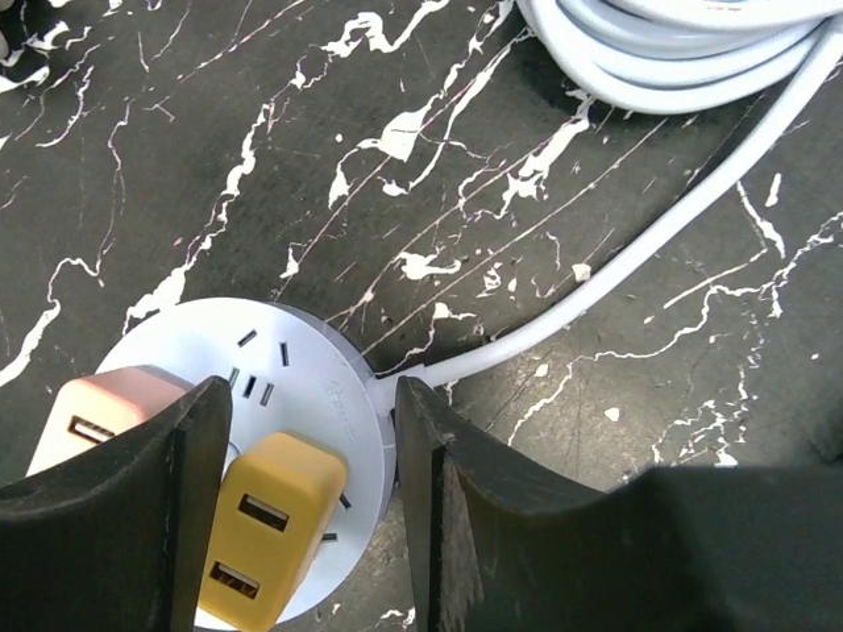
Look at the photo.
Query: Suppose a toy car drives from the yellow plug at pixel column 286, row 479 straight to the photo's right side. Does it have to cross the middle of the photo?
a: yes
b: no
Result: a
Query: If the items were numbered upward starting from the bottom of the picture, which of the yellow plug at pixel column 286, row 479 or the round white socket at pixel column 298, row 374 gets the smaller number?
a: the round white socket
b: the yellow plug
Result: b
